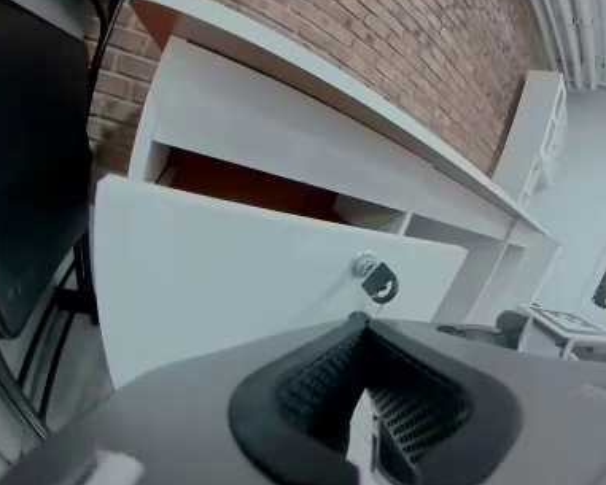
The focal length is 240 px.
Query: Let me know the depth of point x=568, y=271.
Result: Looks like 1.507 m.
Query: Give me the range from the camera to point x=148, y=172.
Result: It's about 0.195 m away.
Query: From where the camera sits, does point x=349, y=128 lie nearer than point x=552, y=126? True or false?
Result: true
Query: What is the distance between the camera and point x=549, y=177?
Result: 1.368 m.
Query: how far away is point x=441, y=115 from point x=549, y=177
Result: I'd say 1.552 m.
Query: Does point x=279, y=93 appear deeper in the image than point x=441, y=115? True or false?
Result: false
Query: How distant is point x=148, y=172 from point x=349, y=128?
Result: It's about 0.189 m.
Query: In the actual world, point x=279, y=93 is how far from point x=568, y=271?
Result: approx 2.982 m
